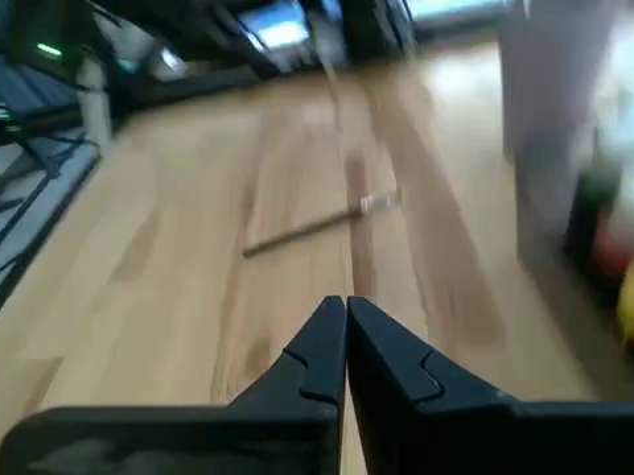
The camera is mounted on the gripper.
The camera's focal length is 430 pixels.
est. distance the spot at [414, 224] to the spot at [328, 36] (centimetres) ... 40.3
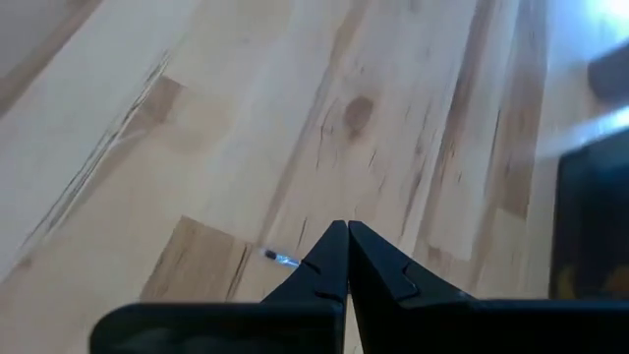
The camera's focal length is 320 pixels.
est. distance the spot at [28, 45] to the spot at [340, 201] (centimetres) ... 17.5
